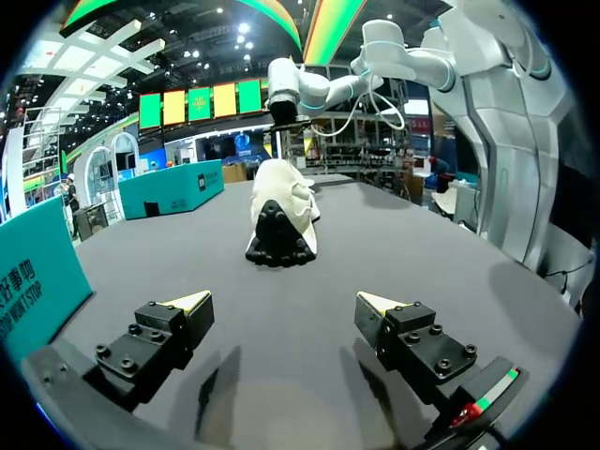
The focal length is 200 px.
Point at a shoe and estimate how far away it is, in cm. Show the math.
Position in the image: (282, 210)
Edges: (279, 265), (290, 164)
Apparent span = sqrt((290 - 279)^2 + (265 - 164)^2) = 102 px
True span: about 11.8 cm
Distance = focal length * true span / apparent span = 200 * 11.8 / 102 = 23.1 cm
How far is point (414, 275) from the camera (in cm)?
18.5
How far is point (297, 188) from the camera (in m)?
0.227
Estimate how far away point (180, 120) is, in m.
4.433
